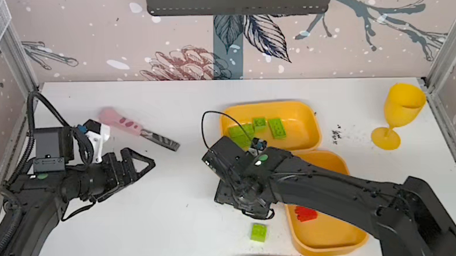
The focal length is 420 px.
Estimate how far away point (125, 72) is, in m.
1.272
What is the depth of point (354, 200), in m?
0.548
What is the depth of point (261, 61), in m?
1.252
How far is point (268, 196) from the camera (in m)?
0.668
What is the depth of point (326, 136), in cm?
111.5
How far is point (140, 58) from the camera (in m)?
1.239
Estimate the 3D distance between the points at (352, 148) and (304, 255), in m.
0.343
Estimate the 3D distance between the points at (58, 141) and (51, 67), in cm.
63.4
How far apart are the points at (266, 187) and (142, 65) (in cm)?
71.6
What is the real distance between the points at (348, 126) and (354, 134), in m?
0.031
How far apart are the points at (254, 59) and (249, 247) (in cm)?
56.5
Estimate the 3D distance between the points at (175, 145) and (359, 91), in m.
0.583
